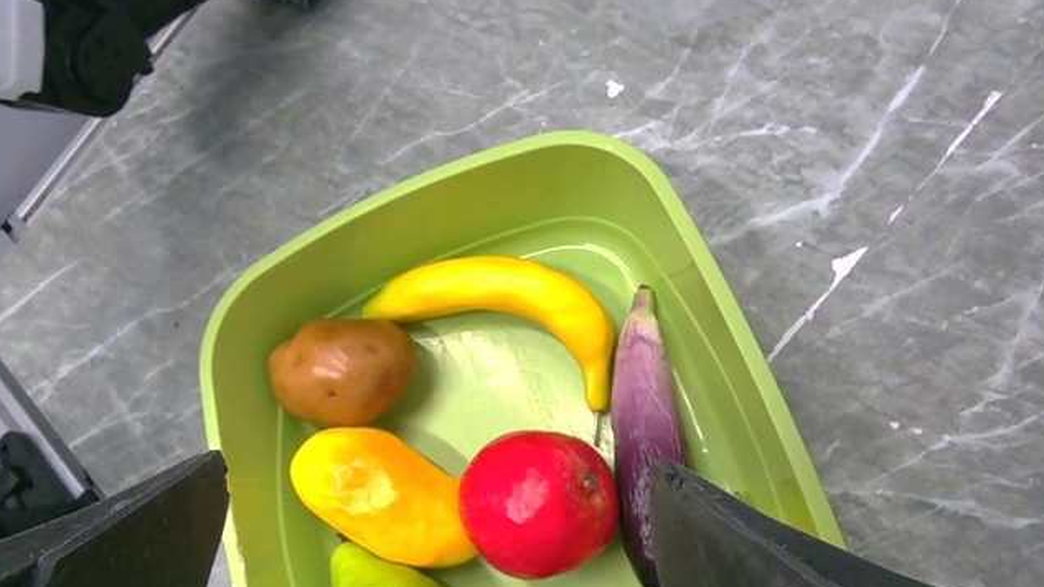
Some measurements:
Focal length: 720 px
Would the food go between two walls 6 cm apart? No
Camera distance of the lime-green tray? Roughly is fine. 42 cm
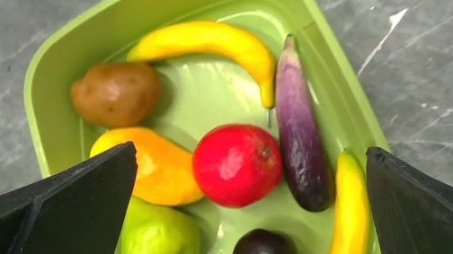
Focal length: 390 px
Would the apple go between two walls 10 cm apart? Yes
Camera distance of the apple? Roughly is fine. 33 cm
